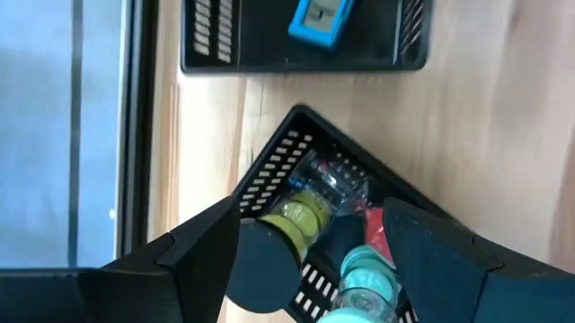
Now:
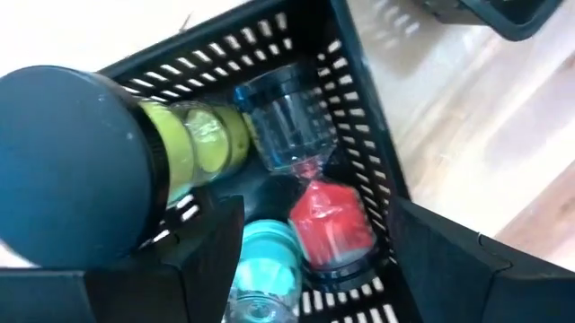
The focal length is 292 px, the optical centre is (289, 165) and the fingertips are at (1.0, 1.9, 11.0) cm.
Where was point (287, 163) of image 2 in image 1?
[341, 207]
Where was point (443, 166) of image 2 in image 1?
[468, 151]
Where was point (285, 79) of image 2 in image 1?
[311, 160]
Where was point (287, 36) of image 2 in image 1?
[304, 135]
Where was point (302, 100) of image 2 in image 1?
[329, 167]
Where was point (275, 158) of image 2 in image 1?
[332, 207]
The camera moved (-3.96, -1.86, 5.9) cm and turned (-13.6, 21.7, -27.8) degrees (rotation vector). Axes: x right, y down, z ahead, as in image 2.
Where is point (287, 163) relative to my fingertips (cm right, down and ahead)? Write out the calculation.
In image 1: (341, 207)
Lens distortion: small
Without the rotation = (341, 207) rotated by (13.6, -21.7, 27.8) degrees = (224, 132)
Parallax in x = 224 − 287 = -63 px
Pixels from centre = 224 − 289 = -65 px
Depth = (focal length × move right − pixels from centre × move ahead) ÷ parallax = (292 × (-3.96) − (-65) × 5.9) ÷ (-63) = (-1156.32 − (-383.5)) ÷ (-63) = -772.82 ÷ (-63) = 12.3 cm
Right of the camera = (x − centre x) × depth ÷ focal length = (287 − 289) × 12.3 ÷ 292 = -0.1 cm
Down from the camera = (y − centre y) × depth ÷ focal length = (163 − 165) × 12.3 ÷ 292 = -0.1 cm
Offset = (right, down, depth) − fingertips = (-0.1, -0.1, 12.3) − (1.0, 1.9, 11.0) = (-1.1, -2.0, 1.3) cm
Between the fingers? no
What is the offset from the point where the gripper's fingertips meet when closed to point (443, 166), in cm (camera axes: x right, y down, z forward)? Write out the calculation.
In image 1: (468, 151)
Lens distortion: small
Without the rotation = (468, 151) rotated by (13.6, -21.7, 27.8) degrees = (347, 139)
Parallax in x = 347 − 443 = -96 px
Pixels from centre = 347 − 289 = 58 px
Depth = (focal length × move right − pixels from centre × move ahead) ÷ parallax = (292 × (-3.96) − 58 × 5.9) ÷ (-96) = (-1156.32 − 342.2) ÷ (-96) = -1498.52 ÷ (-96) = 15.6 cm
Right of the camera = (x − centre x) × depth ÷ focal length = (443 − 289) × 15.6 ÷ 292 = 8.2 cm
Down from the camera = (y − centre y) × depth ÷ focal length = (166 − 165) × 15.6 ÷ 292 = 0.1 cm
Offset = (right, down, depth) − fingertips = (8.2, 0.1, 15.6) − (1.0, 1.9, 11.0) = (7.2, -1.8, 4.6) cm
Between the fingers? no
